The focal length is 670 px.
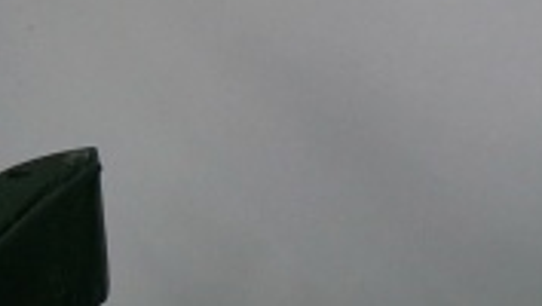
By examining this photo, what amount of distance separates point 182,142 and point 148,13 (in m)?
0.05

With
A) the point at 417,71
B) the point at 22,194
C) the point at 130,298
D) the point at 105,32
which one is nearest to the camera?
the point at 22,194

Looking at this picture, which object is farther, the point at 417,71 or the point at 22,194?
the point at 417,71

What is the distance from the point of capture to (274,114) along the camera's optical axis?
0.549 feet

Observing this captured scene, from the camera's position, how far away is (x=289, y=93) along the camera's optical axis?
170 millimetres

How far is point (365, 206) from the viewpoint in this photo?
0.491 feet

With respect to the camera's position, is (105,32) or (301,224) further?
(105,32)

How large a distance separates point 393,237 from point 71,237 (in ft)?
0.27

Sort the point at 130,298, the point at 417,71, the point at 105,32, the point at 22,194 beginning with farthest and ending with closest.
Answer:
the point at 105,32 → the point at 417,71 → the point at 130,298 → the point at 22,194

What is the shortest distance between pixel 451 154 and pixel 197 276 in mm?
64

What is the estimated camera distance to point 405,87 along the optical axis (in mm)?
167

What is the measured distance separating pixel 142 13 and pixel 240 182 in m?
0.07

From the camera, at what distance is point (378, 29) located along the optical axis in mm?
179

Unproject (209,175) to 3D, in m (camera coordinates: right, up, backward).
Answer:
(-0.014, -0.005, -0.159)

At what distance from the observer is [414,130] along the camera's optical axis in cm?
16.0

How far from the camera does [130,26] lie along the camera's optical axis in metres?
0.19

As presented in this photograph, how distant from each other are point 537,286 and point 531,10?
3.22 inches

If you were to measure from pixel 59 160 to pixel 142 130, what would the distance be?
0.277ft

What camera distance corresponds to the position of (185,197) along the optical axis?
15.7cm

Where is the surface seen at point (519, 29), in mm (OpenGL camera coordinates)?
(68, 34, -174)

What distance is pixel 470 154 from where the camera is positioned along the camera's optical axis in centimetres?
15.4

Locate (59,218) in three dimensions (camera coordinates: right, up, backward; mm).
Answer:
(-23, -7, -79)

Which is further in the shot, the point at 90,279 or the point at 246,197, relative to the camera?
the point at 246,197
